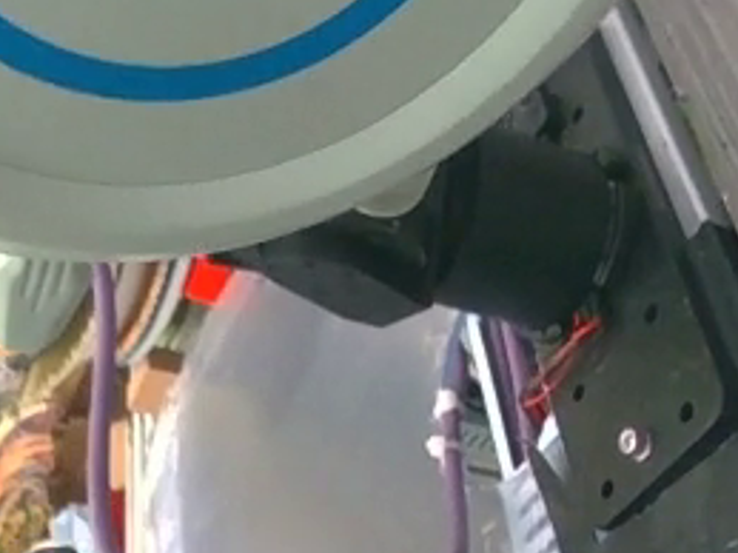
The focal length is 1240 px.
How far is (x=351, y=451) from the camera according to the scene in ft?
1.94

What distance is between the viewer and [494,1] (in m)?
0.11

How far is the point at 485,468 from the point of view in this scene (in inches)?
18.87

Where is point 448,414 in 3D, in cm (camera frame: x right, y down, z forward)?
(3.1, 5.7, 50.3)

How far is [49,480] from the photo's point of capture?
11.542ft

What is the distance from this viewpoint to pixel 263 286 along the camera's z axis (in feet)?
2.52

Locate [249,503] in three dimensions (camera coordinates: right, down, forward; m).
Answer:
(-0.070, 0.131, 0.699)

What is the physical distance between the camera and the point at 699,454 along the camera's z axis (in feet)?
1.20

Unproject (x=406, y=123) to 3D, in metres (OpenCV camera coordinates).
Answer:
(0.003, -0.013, 0.115)

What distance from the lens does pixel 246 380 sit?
75.7 cm

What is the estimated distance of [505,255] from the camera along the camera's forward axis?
1.321 ft

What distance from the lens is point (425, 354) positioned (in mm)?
544
